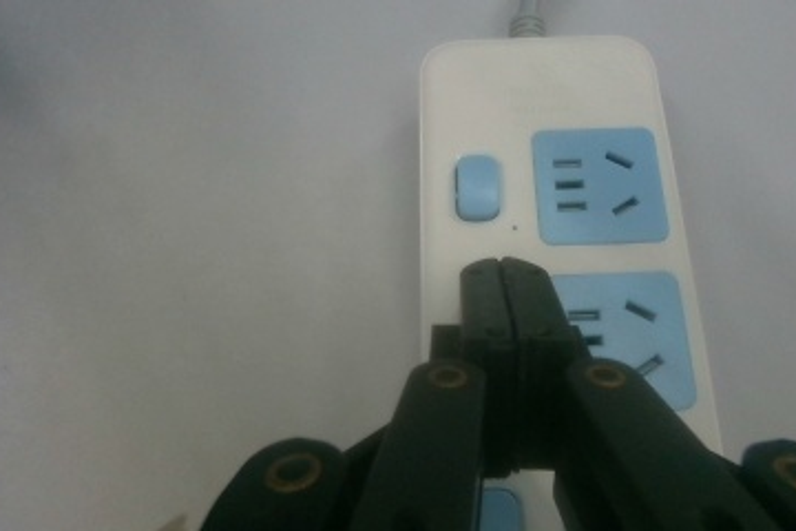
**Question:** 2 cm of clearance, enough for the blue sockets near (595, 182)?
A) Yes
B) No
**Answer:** B

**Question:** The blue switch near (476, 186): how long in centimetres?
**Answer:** 2 cm

